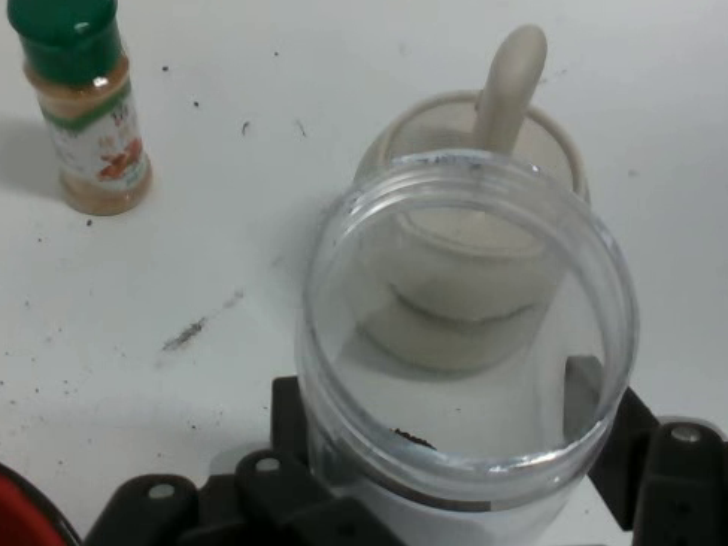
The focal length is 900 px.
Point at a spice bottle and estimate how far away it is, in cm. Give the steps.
Pixel: (63, 3)
Edge pixels: (38, 102), (128, 74)
Apparent size = sqrt((128 - 38)^2 + (102 - 74)^2) = 94 px
True size ≈ 3.4 cm
Distance from the camera = focal length * true size / apparent size = 900 * 3.4 / 94 = 32.6 cm
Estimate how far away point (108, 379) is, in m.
0.346
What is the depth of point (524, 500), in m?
0.162
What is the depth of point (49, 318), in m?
0.358
